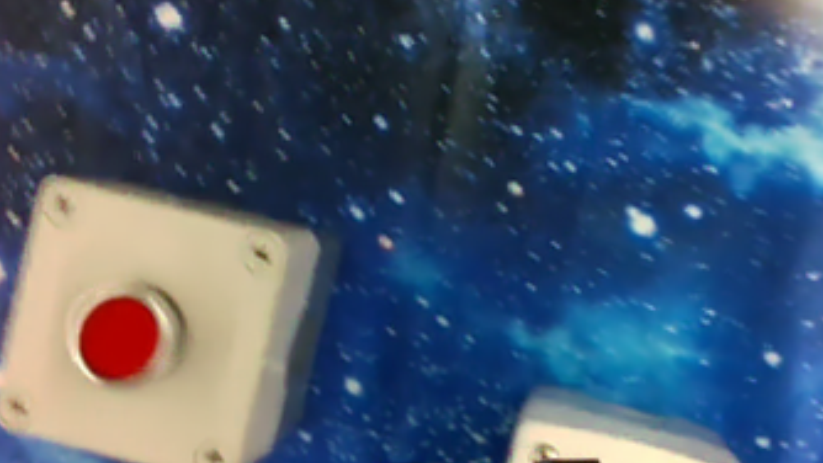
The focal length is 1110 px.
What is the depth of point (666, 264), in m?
0.397
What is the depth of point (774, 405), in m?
0.394
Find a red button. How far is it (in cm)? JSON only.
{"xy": [121, 331], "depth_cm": 31.5}
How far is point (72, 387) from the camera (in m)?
0.327
